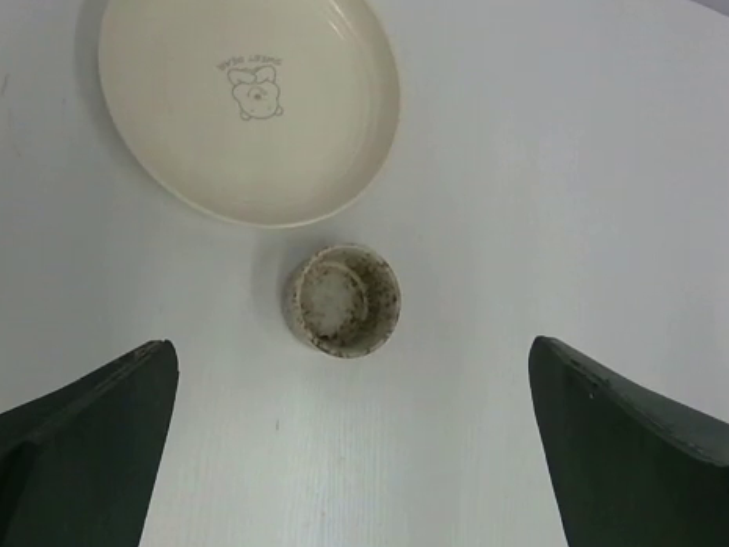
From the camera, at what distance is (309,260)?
38.5 cm

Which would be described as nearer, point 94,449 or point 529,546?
point 94,449

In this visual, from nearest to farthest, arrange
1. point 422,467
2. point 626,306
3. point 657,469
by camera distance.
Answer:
point 657,469 → point 422,467 → point 626,306

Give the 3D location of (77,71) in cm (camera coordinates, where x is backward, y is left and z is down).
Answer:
(-36.8, 17.6, -12.4)

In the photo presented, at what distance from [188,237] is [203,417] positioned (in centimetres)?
11.3

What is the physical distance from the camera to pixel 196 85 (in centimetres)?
39.8

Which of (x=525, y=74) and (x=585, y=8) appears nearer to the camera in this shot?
(x=525, y=74)

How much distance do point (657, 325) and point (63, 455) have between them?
1.782 ft

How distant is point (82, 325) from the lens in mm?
353

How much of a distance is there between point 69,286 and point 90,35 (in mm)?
157

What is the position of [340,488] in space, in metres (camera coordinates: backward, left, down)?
(-0.404, 0.016, 0.142)

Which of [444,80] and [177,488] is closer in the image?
[177,488]

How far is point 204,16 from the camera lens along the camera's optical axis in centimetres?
40.5

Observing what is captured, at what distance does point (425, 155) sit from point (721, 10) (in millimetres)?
412

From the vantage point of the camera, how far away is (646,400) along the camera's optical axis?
10.2cm

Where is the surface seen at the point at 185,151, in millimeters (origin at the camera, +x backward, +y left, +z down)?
(-390, 115, -79)

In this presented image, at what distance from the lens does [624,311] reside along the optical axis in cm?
52.7

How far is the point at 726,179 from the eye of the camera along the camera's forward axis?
60.6 cm

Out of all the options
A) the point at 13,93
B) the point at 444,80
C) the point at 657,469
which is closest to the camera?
the point at 657,469

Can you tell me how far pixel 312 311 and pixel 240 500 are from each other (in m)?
0.127

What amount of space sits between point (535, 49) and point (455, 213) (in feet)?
0.568

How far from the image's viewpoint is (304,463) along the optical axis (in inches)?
15.59

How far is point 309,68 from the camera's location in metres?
0.432
